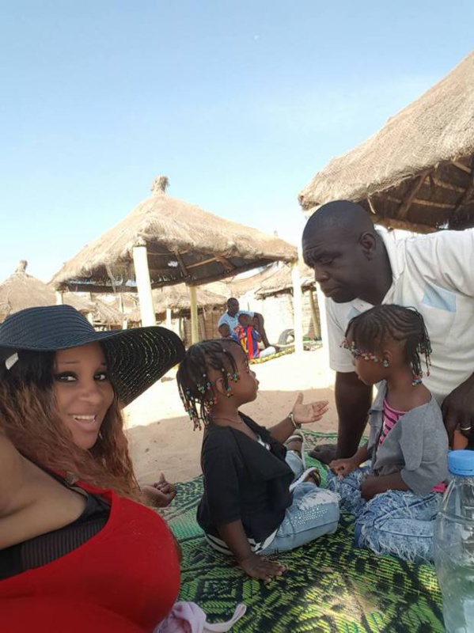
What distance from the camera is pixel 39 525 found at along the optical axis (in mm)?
907

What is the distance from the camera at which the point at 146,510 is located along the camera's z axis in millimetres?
1190

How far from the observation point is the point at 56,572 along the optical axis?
35.7 inches

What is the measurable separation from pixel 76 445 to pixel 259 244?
30.4 ft

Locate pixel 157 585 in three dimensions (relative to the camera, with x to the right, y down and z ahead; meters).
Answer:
(-0.20, 0.67, 1.08)

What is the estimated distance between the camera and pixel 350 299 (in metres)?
2.22

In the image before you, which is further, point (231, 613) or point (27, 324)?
point (231, 613)

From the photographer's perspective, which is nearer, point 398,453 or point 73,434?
point 73,434

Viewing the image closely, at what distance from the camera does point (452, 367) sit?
85.5 inches

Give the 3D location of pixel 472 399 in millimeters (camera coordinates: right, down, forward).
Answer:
(1071, 375, 1954)

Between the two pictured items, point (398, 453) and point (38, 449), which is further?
point (398, 453)

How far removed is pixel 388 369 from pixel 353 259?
21.3 inches

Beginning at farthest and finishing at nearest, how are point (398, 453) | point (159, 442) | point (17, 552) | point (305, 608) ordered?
point (159, 442) → point (398, 453) → point (305, 608) → point (17, 552)

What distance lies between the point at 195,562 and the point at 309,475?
2.45 feet

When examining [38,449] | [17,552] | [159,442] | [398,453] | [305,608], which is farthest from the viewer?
[159,442]

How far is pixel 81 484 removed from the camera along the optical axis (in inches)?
43.4

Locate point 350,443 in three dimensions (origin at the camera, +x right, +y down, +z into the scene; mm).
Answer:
(689, 768, 2604)

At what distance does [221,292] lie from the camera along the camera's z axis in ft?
76.9

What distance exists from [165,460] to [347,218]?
289cm

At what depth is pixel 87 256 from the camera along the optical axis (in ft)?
31.2

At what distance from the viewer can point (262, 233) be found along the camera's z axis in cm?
1133

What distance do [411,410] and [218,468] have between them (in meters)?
0.89

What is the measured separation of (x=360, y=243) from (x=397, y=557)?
1374 mm
